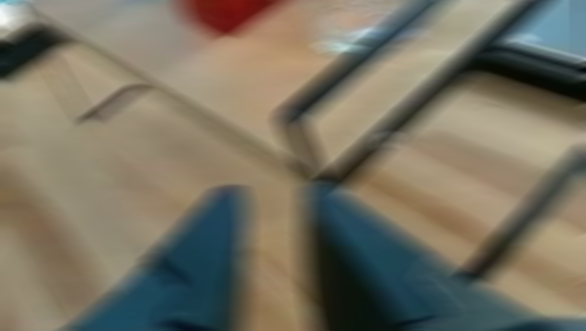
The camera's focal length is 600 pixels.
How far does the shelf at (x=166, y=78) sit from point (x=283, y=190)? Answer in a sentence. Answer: Measured point to point, point (x=283, y=190) and the shelf at (x=166, y=78) are 0.158 metres apart.
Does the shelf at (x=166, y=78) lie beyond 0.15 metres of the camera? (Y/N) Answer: Y
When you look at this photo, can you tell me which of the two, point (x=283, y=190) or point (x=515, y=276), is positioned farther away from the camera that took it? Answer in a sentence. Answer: Of point (x=283, y=190) and point (x=515, y=276), the more remote from the camera is point (x=283, y=190).
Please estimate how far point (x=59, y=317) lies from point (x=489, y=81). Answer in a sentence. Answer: The distance of point (x=59, y=317) from point (x=489, y=81) is about 0.369 metres.
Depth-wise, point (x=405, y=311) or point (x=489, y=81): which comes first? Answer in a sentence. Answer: In this photo, of point (x=405, y=311) and point (x=489, y=81), the one closer to the camera is point (x=405, y=311).
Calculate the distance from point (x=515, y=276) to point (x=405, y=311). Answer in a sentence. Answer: Taking depth into account, point (x=515, y=276) and point (x=405, y=311) are 0.315 metres apart.
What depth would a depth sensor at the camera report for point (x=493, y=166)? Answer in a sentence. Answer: The range from the camera to point (x=493, y=166) is 0.420 metres.
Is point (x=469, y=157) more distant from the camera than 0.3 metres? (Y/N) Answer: Y
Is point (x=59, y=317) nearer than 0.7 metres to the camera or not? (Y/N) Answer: Y
